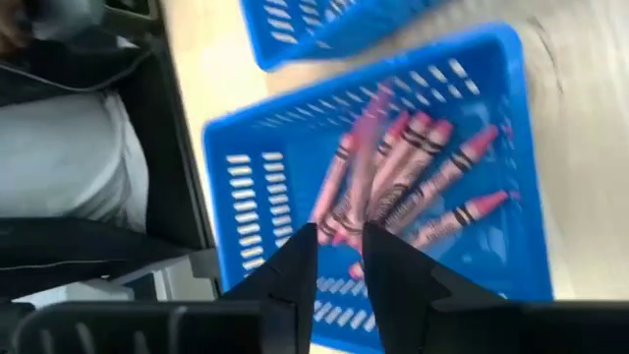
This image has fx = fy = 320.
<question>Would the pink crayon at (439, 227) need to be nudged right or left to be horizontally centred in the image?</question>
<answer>left</answer>
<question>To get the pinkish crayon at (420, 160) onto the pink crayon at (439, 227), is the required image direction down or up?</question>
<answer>down</answer>
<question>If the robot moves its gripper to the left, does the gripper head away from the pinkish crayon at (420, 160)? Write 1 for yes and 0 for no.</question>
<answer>1</answer>
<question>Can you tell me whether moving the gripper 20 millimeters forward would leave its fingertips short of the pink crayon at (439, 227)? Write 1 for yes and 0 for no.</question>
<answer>1</answer>
